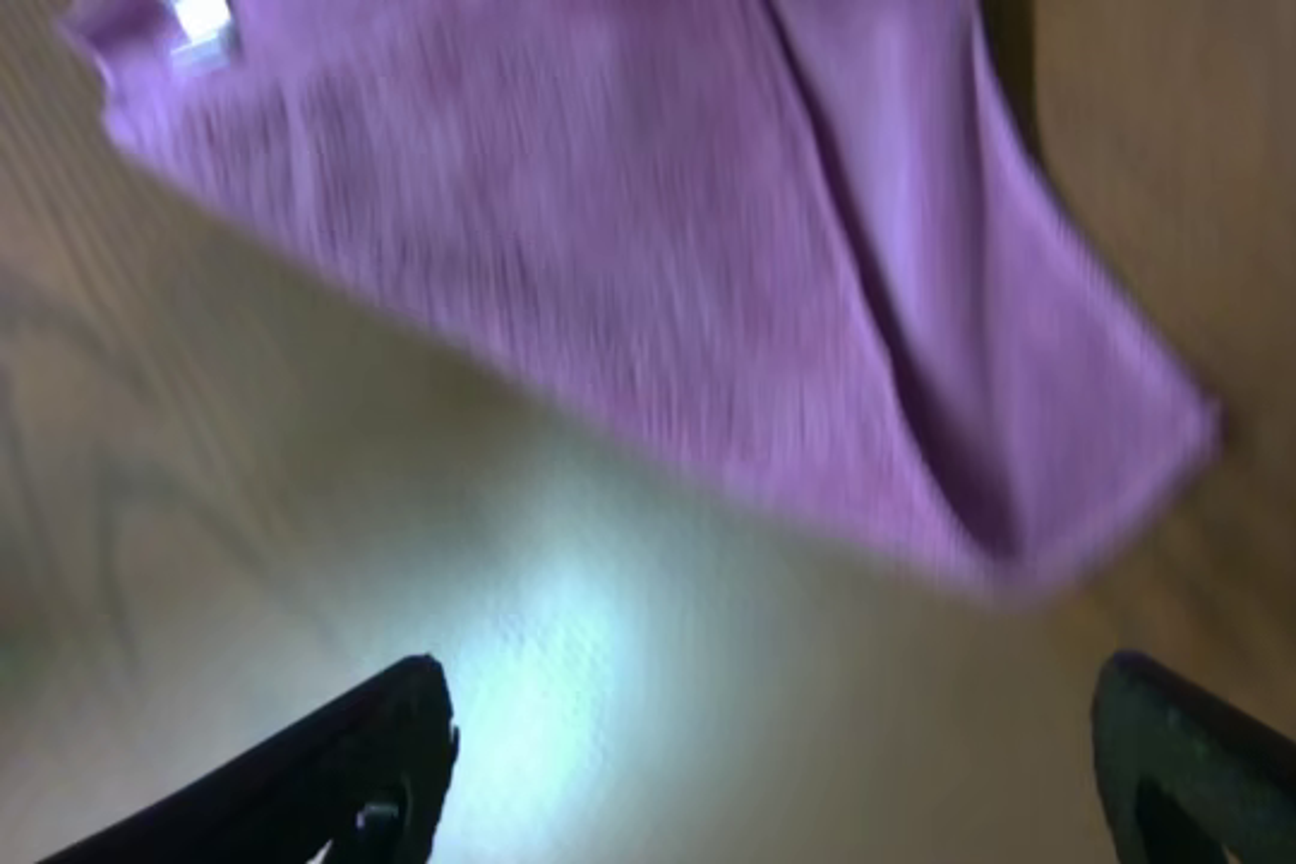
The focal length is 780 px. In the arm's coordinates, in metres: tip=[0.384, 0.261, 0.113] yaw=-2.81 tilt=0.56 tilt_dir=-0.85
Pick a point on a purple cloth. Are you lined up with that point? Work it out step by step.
Purple cloth: pixel (697, 200)
Spot straight below the gripper: (864, 594)
Error right in the image ≈ -0.049 m
Error up in the image ≈ 0.114 m
Image right, in the arm's axes = (cos(yaw), sin(yaw)) = (cos(-2.81), sin(-2.81)) = (-0.946, -0.326)
Image up, in the arm's axes = (-sin(yaw), cos(yaw)) = (0.326, -0.946)
Move = error right × image right + error up × image up = -0.049 × (-0.946, -0.326) + 0.114 × (0.326, -0.946) = (0.084, -0.092) m
New position = tip + move = (0.384, 0.261) + (0.084, -0.092) = (0.468, 0.169) m
Length of the move = √(0.084² + (-0.092)²) = 0.125 m
Lined up (within 0.02 m)? 0.125 ≥ 0.02, so no
